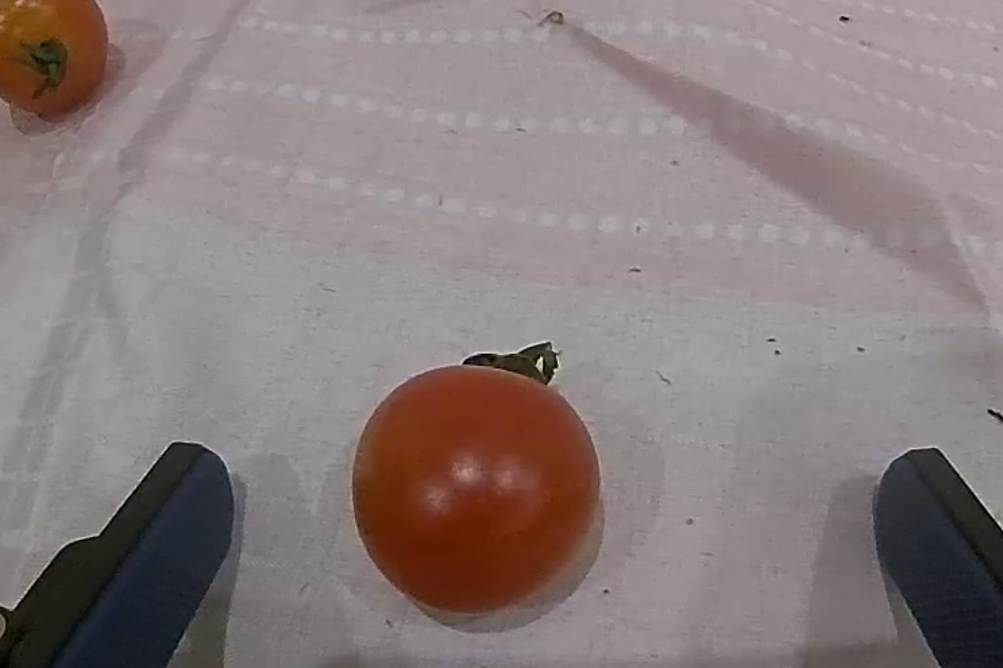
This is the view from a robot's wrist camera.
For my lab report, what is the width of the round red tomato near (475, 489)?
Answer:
Roughly 30 mm.
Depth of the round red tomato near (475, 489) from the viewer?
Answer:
Roughly 88 mm.
